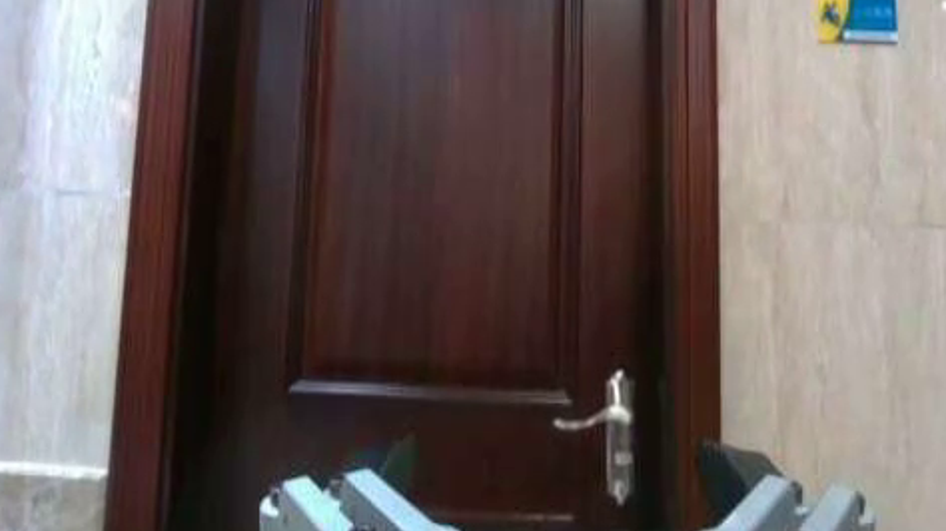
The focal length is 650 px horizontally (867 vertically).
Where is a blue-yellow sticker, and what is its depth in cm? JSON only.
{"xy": [849, 14], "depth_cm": 95.0}
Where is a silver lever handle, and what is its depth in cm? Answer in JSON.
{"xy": [619, 410], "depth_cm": 93.9}
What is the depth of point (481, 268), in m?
0.978
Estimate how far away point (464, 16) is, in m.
1.014
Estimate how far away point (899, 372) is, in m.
0.911
